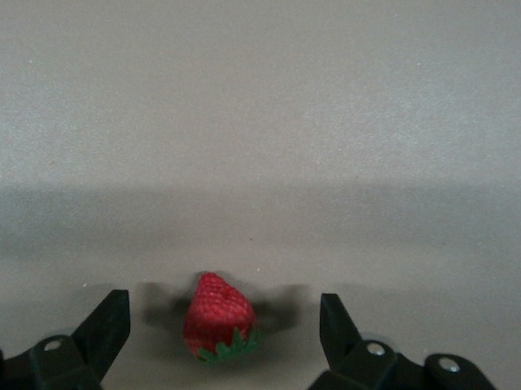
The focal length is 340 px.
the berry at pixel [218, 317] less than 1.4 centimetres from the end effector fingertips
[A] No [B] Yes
A
